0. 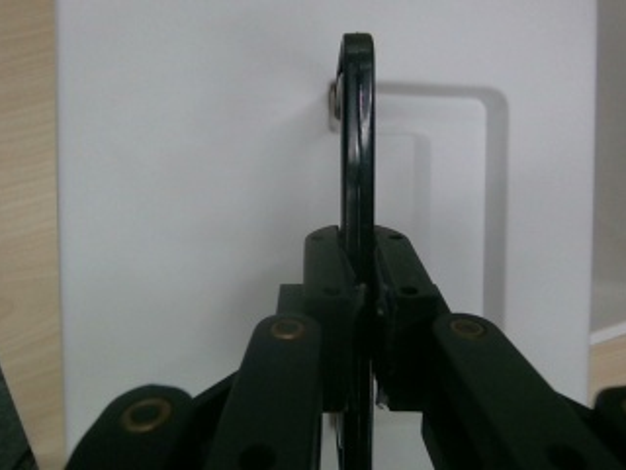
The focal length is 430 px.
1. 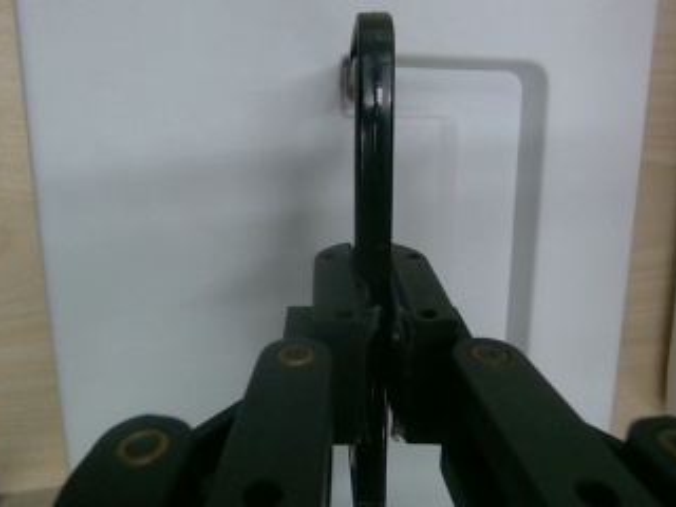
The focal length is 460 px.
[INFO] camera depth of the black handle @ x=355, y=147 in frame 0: 0.089m.
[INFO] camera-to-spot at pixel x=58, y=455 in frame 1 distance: 0.164m.
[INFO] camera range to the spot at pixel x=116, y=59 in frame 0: 0.139m.
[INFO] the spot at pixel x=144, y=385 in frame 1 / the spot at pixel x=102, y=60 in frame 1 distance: 0.109m.
